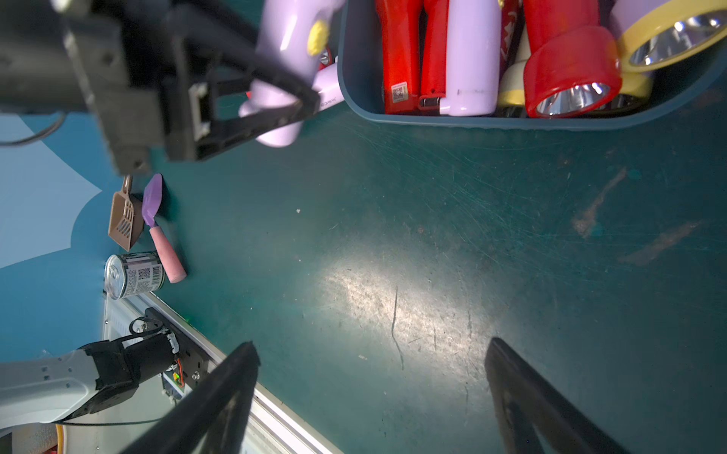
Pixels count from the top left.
Quick one: pixel (386, 59) nearer the lens than pixel (281, 304)?
Answer: Yes
I want to know how far pixel (538, 331) is from the camera. No need to be exact. Reply in plain English.
Answer: It's 23 cm away.
What is the depth value of pixel (584, 398)? No need to be exact. Reply in plain English.
Answer: It's 21 cm away.
Please tell me the depth of pixel (113, 282) as seen from the camera. No need to be exact. Reply in plain English.
Answer: Around 47 cm.
Quick check: how far is pixel (79, 106) from pixel (113, 282)? No need to be exact. Reply in plain English.
Answer: I get 49 cm.
Give the depth of pixel (403, 267) relative to the camera. No need to be exact. Reply in plain English.
Answer: 28 cm.
Estimate depth: pixel (79, 106). No need to be exact. Reply in plain English.
Answer: 13 cm from the camera.
